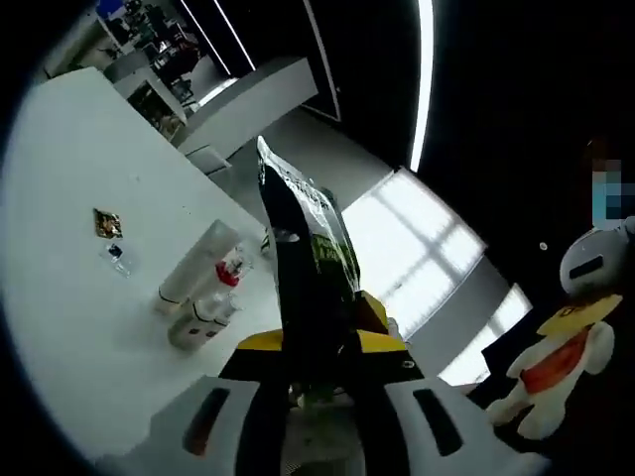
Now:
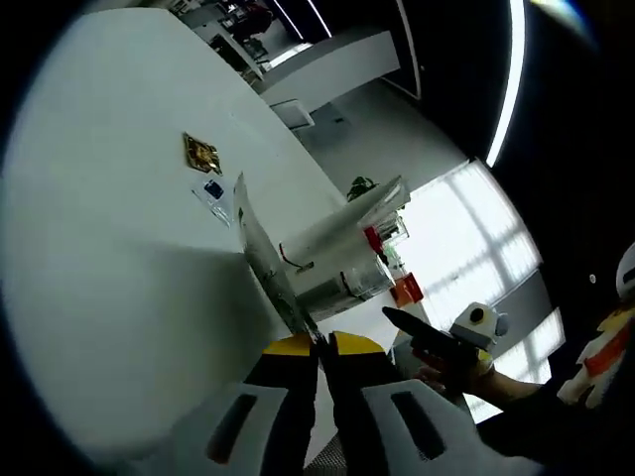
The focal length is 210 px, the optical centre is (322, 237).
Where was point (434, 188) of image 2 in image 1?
[362, 205]
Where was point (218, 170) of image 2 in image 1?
[119, 234]
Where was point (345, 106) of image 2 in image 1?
[269, 140]
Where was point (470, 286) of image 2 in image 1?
[416, 289]
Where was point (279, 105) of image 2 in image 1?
[194, 153]
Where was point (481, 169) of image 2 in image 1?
[407, 176]
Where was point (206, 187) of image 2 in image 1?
[110, 251]
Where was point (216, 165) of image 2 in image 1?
[118, 230]
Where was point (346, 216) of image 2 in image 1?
[188, 261]
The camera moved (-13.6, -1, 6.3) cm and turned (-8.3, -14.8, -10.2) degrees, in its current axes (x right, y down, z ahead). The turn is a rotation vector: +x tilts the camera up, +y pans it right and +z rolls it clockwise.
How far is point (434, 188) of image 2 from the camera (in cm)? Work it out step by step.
In image 1: (362, 205)
Lens distortion: too large to triangulate
Depth by eye ≈ 245.1 cm
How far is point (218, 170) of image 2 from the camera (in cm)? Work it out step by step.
In image 1: (119, 234)
Lens distortion: too large to triangulate
Depth by eye ≈ 25.4 cm
